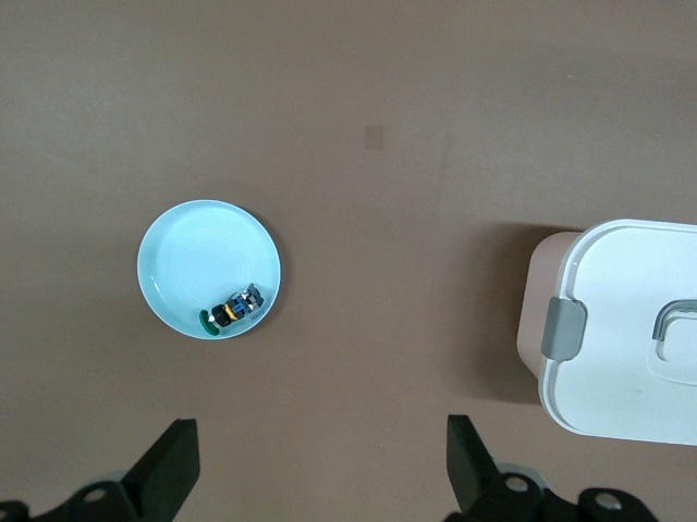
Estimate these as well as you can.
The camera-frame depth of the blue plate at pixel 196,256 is 22.1 in.
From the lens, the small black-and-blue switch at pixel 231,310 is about 21.1 in away.
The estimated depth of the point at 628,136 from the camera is 21.7 in.
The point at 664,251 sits 16.3 in from the camera.
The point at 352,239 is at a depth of 22.2 in.
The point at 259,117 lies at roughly 21.1 in from the camera.
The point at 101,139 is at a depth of 21.1 in.
